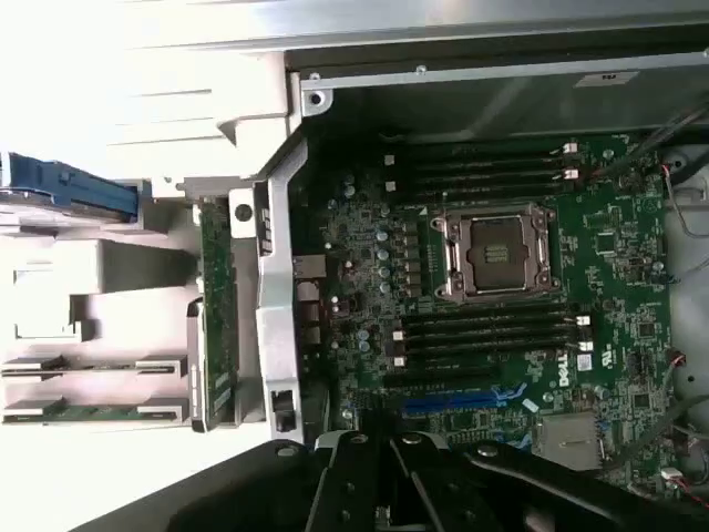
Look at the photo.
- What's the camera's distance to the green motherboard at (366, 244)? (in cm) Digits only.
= 35.0
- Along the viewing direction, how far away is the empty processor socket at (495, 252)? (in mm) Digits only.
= 348
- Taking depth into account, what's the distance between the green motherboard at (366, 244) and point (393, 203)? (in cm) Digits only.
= 4.0
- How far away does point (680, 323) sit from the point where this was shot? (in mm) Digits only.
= 348
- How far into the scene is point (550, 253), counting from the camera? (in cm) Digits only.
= 34.8
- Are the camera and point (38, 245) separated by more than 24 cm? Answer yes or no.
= Yes
